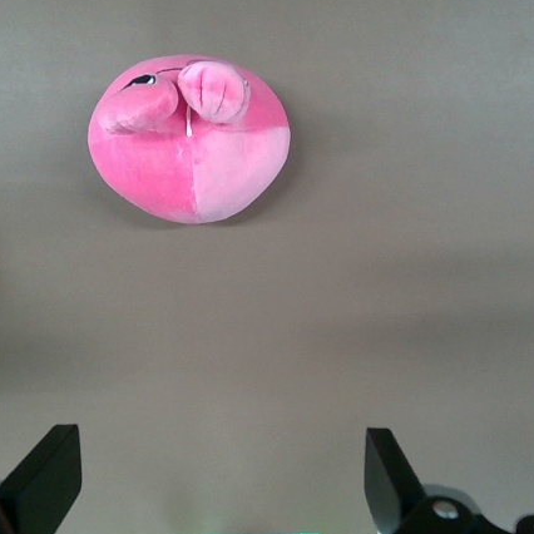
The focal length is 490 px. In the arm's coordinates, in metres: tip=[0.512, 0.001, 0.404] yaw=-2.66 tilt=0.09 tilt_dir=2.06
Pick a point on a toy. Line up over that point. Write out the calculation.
Toy: pixel (188, 136)
Where the gripper would land: (246, 244)
Error right in the picture ~ -0.042 m
Error up in the picture ~ 0.113 m
Picture right, in the arm's axes = (cos(yaw), sin(yaw)) = (cos(-2.66), sin(-2.66)) = (-0.886, -0.463)
Picture up, in the arm's axes = (-sin(yaw), cos(yaw)) = (0.463, -0.886)
Move = error right * picture right + error up * picture up = -0.042 * (-0.886, -0.463) + 0.113 * (0.463, -0.886) = (0.090, -0.081) m
New position = tip + move = (0.512, 0.001) + (0.090, -0.081) = (0.602, -0.080) m
Length of the move = sqrt(0.090**2 + (-0.081)**2) = 0.121 m
Already lined up (within 0.02 m)? 0.121 >= 0.02, so no
